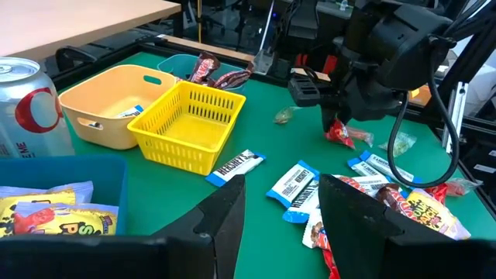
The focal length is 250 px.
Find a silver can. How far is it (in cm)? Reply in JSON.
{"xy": [35, 136], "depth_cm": 23.8}
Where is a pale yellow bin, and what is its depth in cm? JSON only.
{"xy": [121, 88], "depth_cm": 41.8}
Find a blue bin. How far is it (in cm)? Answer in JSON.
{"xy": [39, 173], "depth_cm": 22.5}
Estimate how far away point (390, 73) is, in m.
0.26
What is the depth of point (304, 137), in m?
0.44
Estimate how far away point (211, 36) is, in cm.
316.4
